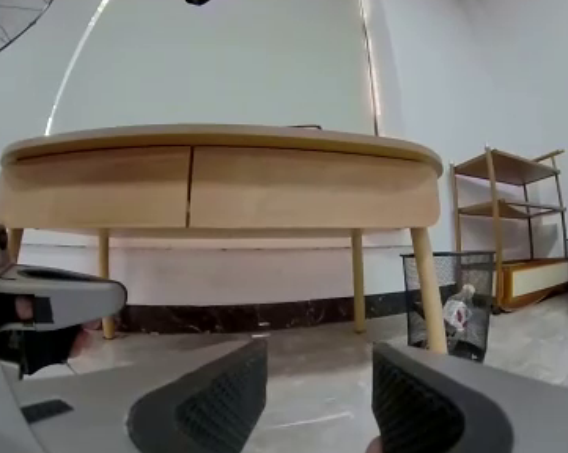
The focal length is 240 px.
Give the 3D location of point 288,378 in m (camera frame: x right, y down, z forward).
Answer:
(0.002, 0.334, 0.473)

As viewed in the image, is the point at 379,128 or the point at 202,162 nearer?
the point at 202,162

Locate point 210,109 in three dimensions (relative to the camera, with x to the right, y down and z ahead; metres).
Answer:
(-0.360, -0.548, 1.056)

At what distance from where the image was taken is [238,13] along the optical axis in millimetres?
1132

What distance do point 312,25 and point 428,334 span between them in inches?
66.00

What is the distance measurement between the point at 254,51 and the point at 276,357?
1.401m

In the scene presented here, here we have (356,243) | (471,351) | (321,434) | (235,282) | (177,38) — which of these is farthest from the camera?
(177,38)

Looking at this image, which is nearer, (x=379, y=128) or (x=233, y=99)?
(x=233, y=99)

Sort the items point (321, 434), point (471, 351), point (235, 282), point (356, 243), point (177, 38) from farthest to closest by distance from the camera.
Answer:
point (177, 38)
point (235, 282)
point (356, 243)
point (471, 351)
point (321, 434)

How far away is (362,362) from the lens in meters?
0.512

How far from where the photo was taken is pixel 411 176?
358mm

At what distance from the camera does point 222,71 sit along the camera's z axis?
3.550 feet

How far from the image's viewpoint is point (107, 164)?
31.7 centimetres

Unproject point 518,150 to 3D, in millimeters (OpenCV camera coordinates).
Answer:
(1588, -541, 1121)

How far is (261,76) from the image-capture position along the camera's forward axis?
1114mm

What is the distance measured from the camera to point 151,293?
757 millimetres

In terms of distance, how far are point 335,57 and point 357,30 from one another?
14.21 inches

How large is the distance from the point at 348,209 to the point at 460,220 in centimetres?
98.5

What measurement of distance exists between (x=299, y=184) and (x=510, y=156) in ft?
3.483

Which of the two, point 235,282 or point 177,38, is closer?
point 235,282

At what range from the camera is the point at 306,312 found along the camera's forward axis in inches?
32.41

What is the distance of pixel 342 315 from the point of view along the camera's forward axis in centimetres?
84.1

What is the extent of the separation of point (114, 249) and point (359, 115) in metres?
1.286
